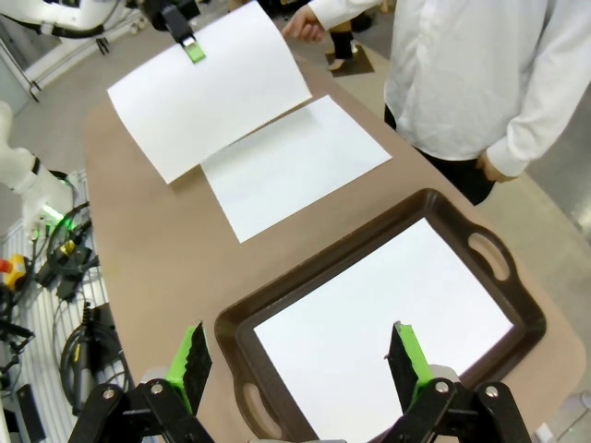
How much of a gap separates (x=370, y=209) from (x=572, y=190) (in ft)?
5.315

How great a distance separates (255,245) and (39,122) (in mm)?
3618

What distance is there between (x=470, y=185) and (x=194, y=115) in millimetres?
632

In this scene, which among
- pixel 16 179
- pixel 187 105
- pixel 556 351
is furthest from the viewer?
pixel 16 179

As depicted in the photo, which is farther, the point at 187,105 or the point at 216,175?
the point at 216,175

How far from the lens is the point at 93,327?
0.620 m

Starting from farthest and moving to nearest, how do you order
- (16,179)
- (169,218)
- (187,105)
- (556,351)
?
1. (16,179)
2. (169,218)
3. (187,105)
4. (556,351)

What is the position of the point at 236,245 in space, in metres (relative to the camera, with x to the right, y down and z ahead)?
(-0.096, 0.025, 0.520)

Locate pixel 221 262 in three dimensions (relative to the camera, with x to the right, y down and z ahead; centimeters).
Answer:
(-11.9, 5.2, 50.9)

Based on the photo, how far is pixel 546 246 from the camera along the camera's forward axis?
124.8 cm

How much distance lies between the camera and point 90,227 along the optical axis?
778 mm

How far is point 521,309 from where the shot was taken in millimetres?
381

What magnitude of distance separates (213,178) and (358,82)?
1666mm

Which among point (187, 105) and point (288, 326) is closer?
point (288, 326)

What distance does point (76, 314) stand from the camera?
2.172ft

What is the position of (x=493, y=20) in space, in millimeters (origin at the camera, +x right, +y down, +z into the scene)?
(314, -335, 393)

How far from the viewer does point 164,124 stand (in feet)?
1.633

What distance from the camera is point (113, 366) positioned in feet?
1.923

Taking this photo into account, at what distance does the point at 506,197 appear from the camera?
1.402 m

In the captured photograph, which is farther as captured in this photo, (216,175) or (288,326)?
(216,175)

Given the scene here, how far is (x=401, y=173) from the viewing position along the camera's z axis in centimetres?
53.3

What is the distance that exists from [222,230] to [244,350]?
0.202 m

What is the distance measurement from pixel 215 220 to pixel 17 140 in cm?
370.0
